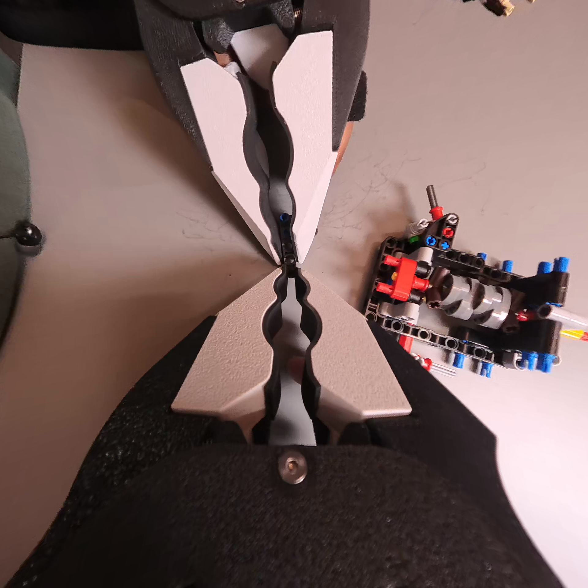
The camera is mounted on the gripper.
I want to know how far the blue pin at <284, 217> is from the camera.
Answer:
15.4 centimeters.
distance camera the spot at pixel <112, 204>
Answer:
17.6 centimeters.
Which is closer to where the photo was taken from, the spot at pixel <286, 67> or the spot at pixel <158, 154>?
Answer:
The spot at pixel <286, 67>.
